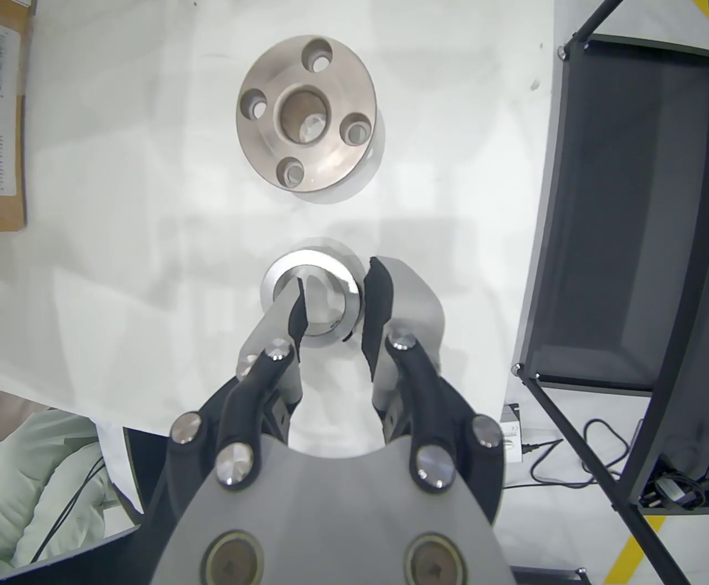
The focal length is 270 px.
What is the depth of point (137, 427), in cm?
18.9
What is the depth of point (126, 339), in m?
0.171
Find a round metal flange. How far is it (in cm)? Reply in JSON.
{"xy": [306, 108], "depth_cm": 10.6}
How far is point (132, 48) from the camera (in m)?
0.126
